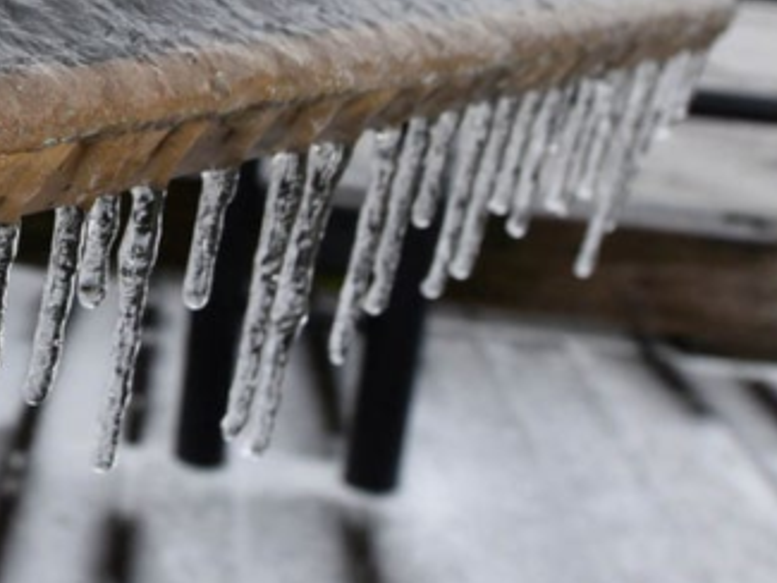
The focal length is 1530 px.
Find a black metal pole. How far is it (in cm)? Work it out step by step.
Location: (218, 330)
Opposite edges: (192, 467), (254, 163)
Size in pixels = sqrt((254 - 192)^2 + (467 - 163)^2) = 310 px
Actual size ≈ 32.5 cm
Distance from the camera = focal length * actual size / size in pixels = 1530 * 32.5 / 310 = 160.4 cm
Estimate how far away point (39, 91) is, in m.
0.530
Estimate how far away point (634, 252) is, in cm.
220.7
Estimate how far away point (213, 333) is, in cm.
159.8
